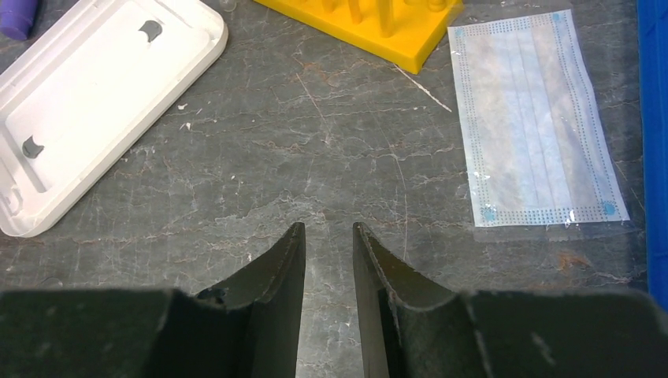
Question: Drag the white lid horizontally toward the nearest side edge of the frame. Which of its sides is at the front, left or right?
Answer: left

Question: With pixel rows counted downward from the top edge, which has the smaller row number, the pale blue rectangular face mask or the white lid?
Answer: the white lid

Question: Were both items moved onto the same ray from the camera without changing their distances, which would be the occluded one, the white lid or the pale blue rectangular face mask?
Answer: the white lid

Question: Is the pale blue rectangular face mask most distant from the right or left edge of the photo?
Answer: left

Question: From the camera's view, which side of the gripper is the pale blue rectangular face mask on, left or right?
Answer: right

Question: Would a student be correct in claiming the camera is closer to the white lid than to the pale blue rectangular face mask?
Answer: no

